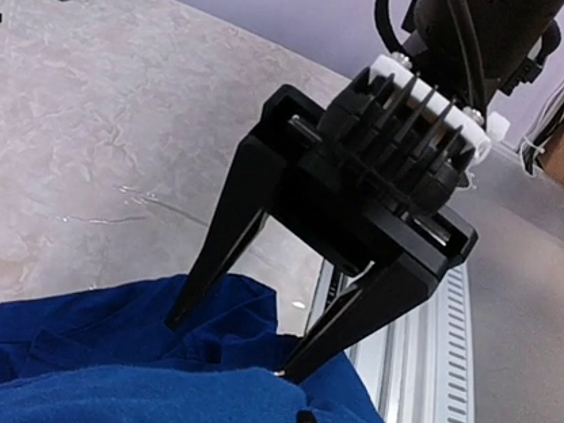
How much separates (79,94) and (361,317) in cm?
38.1

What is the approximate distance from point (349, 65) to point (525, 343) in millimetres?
525

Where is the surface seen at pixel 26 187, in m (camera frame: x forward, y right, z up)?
(0.326, -0.194, 0.016)

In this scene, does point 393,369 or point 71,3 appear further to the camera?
point 71,3

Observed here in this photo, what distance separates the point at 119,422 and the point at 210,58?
567 millimetres

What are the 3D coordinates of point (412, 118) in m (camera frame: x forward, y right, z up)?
(0.107, 0.031, 0.021)

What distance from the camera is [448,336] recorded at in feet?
1.254

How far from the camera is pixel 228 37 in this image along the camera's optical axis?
652mm

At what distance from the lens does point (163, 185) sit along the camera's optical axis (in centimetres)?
38.8

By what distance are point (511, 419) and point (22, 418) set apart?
0.382 m

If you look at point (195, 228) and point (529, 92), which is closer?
point (195, 228)

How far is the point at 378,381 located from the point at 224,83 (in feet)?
1.252

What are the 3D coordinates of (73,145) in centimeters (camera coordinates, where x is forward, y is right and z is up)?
(37.8, -17.8, 5.5)

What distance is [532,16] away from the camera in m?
0.151

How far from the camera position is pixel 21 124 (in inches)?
14.53

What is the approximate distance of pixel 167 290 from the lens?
0.971ft

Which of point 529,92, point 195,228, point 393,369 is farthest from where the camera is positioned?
point 529,92

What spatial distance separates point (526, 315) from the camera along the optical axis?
445 mm

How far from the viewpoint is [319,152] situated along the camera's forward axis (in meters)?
0.176

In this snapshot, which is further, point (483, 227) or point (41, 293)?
point (483, 227)

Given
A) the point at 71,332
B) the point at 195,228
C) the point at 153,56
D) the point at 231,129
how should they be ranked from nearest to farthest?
1. the point at 71,332
2. the point at 195,228
3. the point at 231,129
4. the point at 153,56

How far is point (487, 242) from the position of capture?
0.516 meters

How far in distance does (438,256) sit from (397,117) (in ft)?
0.269
